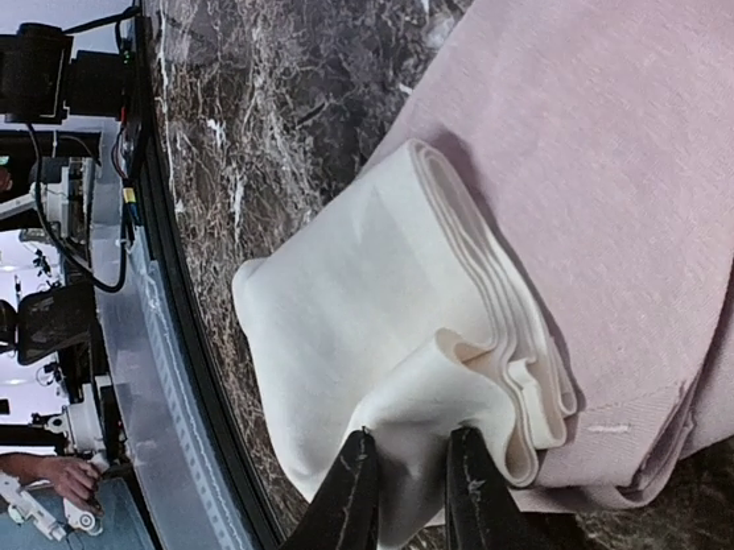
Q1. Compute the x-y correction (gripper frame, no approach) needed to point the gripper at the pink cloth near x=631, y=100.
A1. 3.6 cm to the right / 8.0 cm up.

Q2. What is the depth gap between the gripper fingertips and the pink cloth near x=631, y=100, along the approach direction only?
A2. ~0.8 cm.

